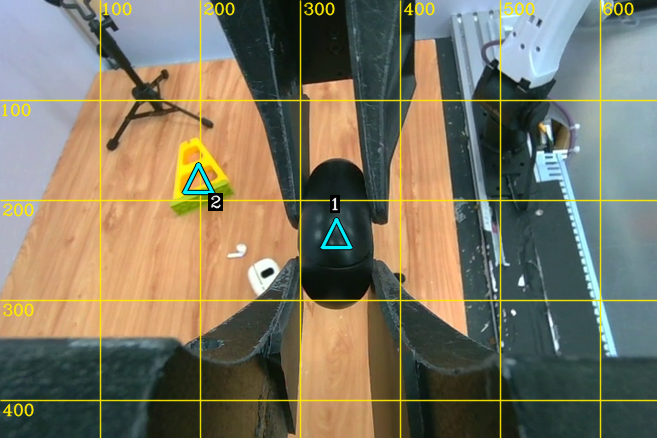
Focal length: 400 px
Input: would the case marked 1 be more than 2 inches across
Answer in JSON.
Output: {"result": false}
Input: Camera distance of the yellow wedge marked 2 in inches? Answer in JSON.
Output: {"result_in": 26.0}
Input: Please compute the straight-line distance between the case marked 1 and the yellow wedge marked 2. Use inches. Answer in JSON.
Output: {"result_in": 23.4}
